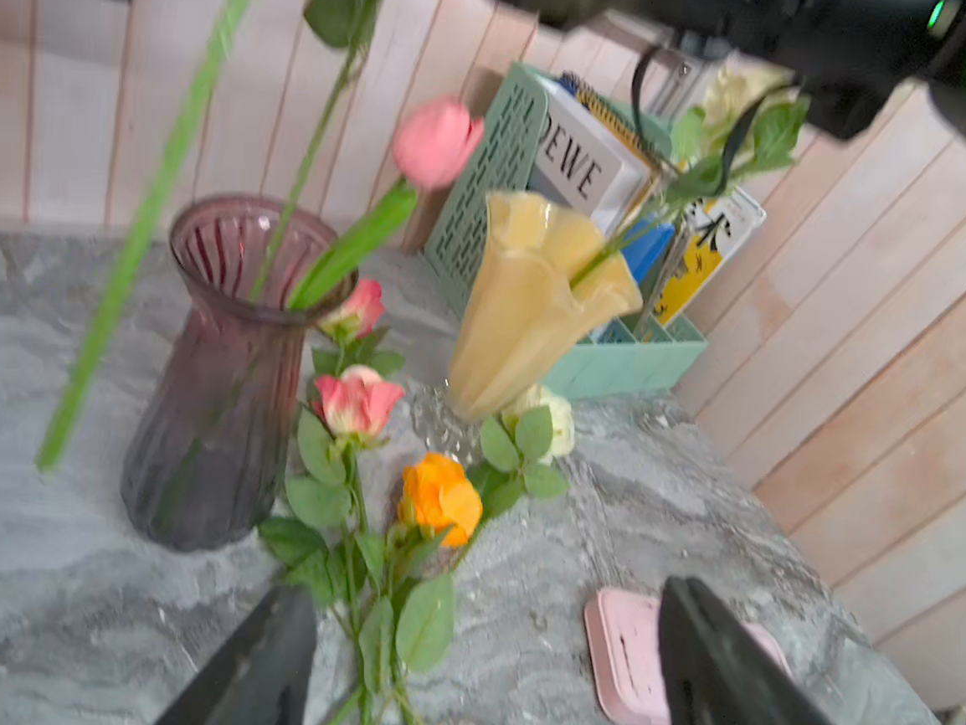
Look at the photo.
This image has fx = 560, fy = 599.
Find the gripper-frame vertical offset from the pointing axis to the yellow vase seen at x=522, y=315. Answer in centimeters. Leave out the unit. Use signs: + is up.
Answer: -13.3
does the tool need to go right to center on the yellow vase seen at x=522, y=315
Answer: Yes
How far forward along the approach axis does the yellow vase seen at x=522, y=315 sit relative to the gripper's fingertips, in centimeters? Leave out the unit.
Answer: 31.8
